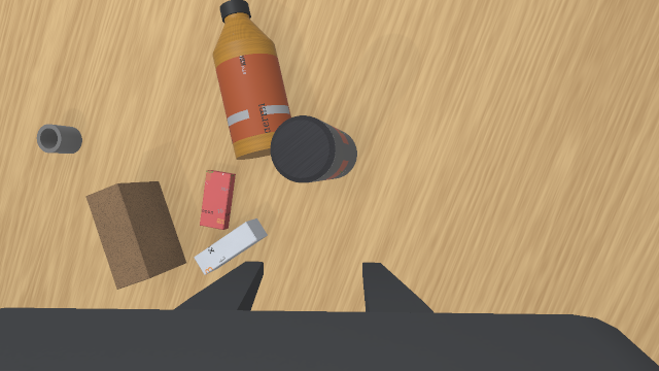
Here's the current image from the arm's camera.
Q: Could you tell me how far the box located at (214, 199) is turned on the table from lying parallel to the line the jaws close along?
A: Roughly 81 degrees
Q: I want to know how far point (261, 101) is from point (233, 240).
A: Roughly 151 mm
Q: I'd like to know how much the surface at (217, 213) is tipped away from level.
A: Roughly 0 degrees
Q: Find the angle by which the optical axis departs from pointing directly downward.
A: Roughly 12 degrees
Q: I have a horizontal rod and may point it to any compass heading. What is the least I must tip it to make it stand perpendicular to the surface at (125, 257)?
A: Roughly 90 degrees
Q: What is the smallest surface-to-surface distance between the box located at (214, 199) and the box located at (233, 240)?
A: Roughly 9 mm
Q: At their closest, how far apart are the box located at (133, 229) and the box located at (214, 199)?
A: Roughly 39 mm
